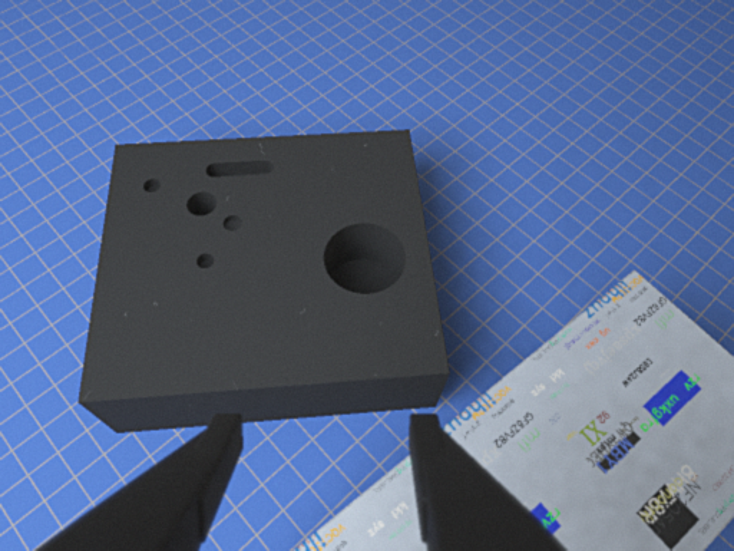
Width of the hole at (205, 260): 1 centimetre
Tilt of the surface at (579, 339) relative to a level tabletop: 0 deg
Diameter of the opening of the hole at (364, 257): 5 centimetres
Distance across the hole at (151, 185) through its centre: 1 centimetre
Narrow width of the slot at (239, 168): 1 centimetre
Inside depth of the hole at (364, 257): 4 centimetres
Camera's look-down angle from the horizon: 61 deg
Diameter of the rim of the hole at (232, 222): 1 centimetre
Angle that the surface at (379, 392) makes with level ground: 90 deg
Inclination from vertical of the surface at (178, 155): 90 deg
